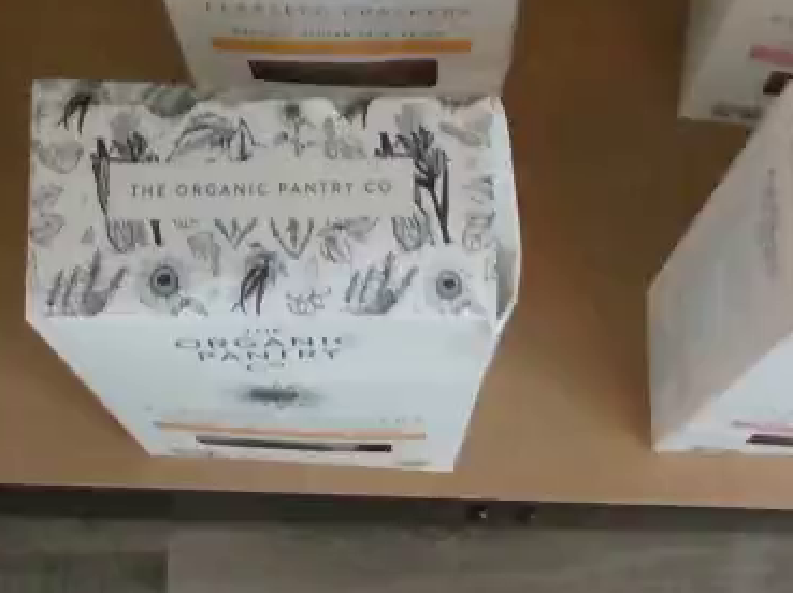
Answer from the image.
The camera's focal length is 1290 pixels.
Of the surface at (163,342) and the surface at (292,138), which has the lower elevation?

The surface at (163,342).

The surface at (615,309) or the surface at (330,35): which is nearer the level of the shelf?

The surface at (615,309).

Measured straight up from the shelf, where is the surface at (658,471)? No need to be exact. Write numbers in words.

Zero centimetres.

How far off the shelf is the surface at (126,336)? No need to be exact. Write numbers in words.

Seventeen centimetres.

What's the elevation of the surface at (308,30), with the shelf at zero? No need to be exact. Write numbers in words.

Seven centimetres.

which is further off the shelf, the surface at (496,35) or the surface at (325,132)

The surface at (325,132).

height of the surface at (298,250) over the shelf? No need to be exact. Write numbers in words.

Nineteen centimetres.

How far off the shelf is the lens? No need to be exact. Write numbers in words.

Forty-nine centimetres.

